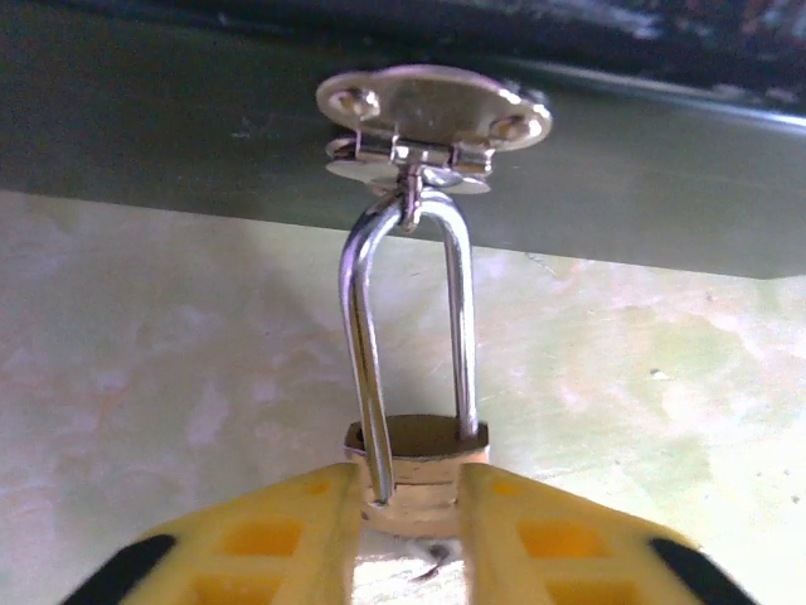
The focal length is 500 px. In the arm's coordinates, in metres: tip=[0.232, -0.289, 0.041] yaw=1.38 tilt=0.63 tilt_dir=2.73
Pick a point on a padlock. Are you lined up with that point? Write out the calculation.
Padlock: pixel (416, 444)
Spot straight below the gripper: (408, 457)
Gap right in the picture ~ 0.002 m
Gap up in the picture ~ 0.002 m
Picture right, in the arm's axes = (cos(yaw), sin(yaw)) = (cos(1.38), sin(1.38)) = (0.190, 0.982)
Picture up, in the arm's axes = (-sin(yaw), cos(yaw)) = (-0.982, 0.190)
Move = gap right * picture right + gap up * picture up = 0.002 * (0.190, 0.982) + 0.002 * (-0.982, 0.190) = (-0.002, 0.002) m
Goal = tip + move = (0.232, -0.289) + (-0.002, 0.002) = (0.230, -0.287) m
Distance to move = sqrt((-0.002)**2 + 0.002**2) = 0.003 m
Lined up (within 0.02 m)? 0.003 < 0.02, so yes
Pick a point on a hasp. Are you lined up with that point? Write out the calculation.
Hasp: pixel (435, 112)
Spot straight below the gripper: (408, 457)
Gap right in the picture ~ -0.003 m
Gap up in the picture ~ 0.048 m
Picture right, in the arm's axes = (cos(yaw), sin(yaw)) = (cos(1.38), sin(1.38)) = (0.190, 0.982)
Picture up, in the arm's axes = (-sin(yaw), cos(yaw)) = (-0.982, 0.190)
Move = gap right * picture right + gap up * picture up = -0.003 * (0.190, 0.982) + 0.048 * (-0.982, 0.190) = (-0.048, 0.006) m
Goal = tip + move = (0.232, -0.289) + (-0.048, 0.006) = (0.184, -0.283) m
Distance to move = sqrt((-0.048)**2 + 0.006**2) = 0.048 m
Lined up (within 0.02 m)? 0.048 >= 0.02, so no
